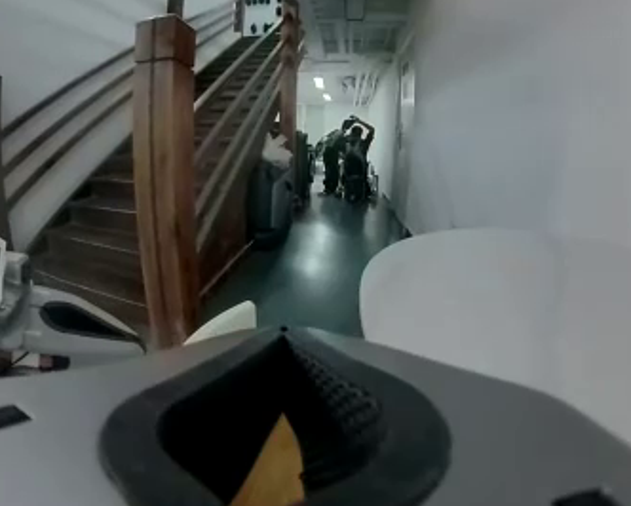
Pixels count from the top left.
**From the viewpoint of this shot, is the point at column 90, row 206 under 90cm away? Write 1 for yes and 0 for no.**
0

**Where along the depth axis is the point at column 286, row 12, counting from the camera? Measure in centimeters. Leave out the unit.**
225

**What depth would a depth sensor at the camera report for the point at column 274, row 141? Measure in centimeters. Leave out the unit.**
236

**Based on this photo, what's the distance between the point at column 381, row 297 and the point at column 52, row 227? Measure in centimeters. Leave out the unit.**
233

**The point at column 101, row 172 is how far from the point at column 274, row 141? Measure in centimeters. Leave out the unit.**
154

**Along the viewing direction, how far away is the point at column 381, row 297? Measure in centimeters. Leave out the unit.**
30

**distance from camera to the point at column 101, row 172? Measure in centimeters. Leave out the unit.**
196

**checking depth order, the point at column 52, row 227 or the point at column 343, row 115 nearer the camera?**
point at column 52, row 227

